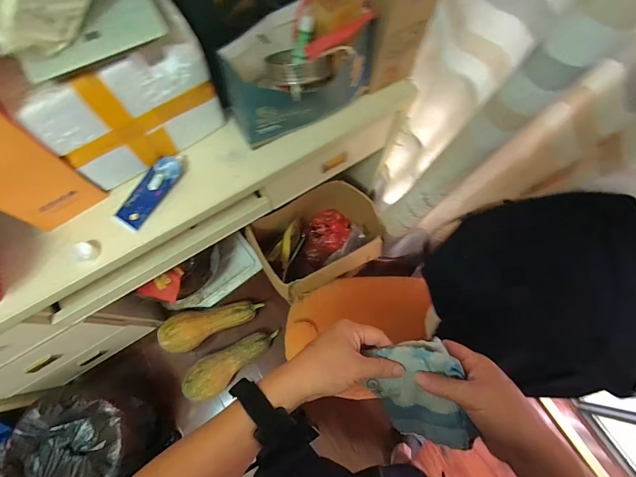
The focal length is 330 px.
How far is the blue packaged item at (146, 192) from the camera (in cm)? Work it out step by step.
Endpoints: (181, 155), (124, 224)
Real size ≈ 17.9 cm
Size in the image = √((181 - 124)² + (224 - 155)²) = 89 px
Distance from the camera = focal length · real size / size in the image = 330 · 17.9 / 89 = 66.4 cm
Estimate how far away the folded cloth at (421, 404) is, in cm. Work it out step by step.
Endpoints: (361, 351), (471, 446)
Real size ≈ 16.3 cm
Size in the image = √((471 - 361)² + (446 - 351)²) = 145 px
Distance from the camera = focal length · real size / size in the image = 330 · 16.3 / 145 = 37.1 cm
